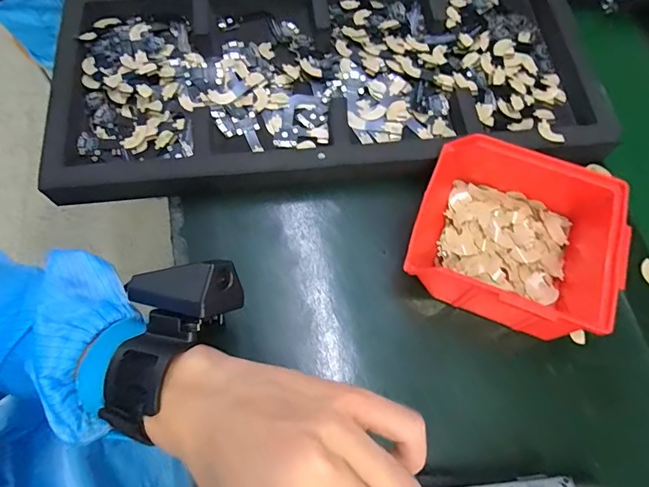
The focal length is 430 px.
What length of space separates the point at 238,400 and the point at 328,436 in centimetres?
5.0

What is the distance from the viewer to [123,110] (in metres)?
0.378

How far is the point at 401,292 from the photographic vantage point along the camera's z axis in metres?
0.351

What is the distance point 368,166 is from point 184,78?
189 millimetres

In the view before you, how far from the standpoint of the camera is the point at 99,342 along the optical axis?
0.817 feet

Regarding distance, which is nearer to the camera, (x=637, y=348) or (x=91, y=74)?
(x=637, y=348)

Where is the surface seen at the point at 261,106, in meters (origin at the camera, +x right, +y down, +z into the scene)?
(-0.059, -0.127, 0.395)

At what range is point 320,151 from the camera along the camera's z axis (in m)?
0.358

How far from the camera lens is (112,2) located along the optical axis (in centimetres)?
40.5

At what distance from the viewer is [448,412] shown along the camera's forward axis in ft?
1.053

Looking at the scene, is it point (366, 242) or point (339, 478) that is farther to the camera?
point (366, 242)

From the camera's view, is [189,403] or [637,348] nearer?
[189,403]

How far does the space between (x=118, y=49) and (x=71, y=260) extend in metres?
0.237

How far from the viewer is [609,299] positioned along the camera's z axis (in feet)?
0.963

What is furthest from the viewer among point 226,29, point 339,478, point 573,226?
point 226,29

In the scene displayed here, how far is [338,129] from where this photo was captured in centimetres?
37.6

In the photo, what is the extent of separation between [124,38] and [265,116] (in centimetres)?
16.1

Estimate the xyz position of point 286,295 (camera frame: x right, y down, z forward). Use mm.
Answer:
(-30, 41, 347)

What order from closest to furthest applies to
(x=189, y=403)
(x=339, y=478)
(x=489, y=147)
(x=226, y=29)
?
(x=339, y=478)
(x=189, y=403)
(x=489, y=147)
(x=226, y=29)

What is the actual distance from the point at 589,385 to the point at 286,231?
257mm

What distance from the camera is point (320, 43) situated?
42.1 centimetres

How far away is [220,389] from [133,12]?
0.382 metres

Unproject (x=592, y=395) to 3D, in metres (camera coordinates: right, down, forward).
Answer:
(0.196, 0.111, 0.331)
